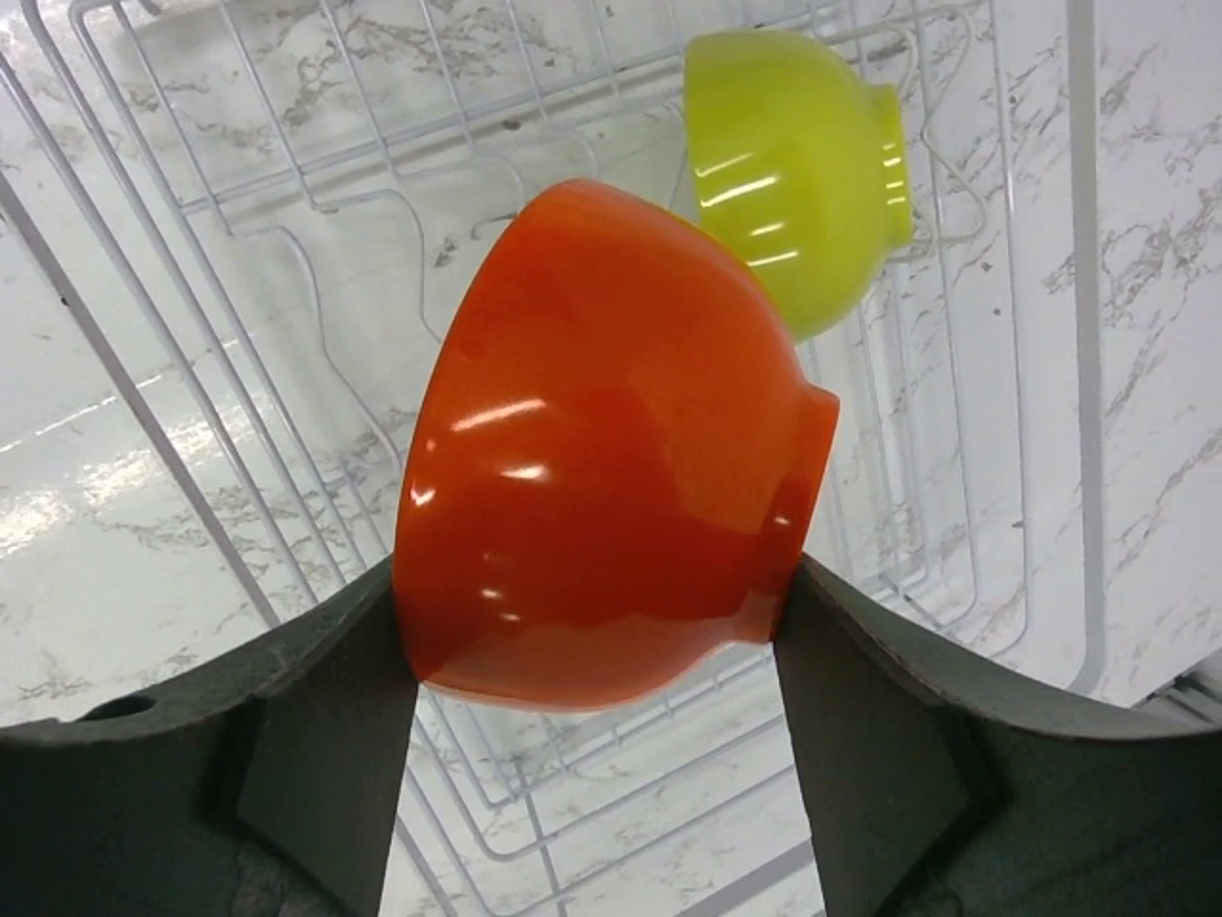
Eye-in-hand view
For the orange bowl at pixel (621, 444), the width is 6.6 cm.
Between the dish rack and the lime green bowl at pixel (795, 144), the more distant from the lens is the dish rack.
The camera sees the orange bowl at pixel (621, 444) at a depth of 11.1 cm.
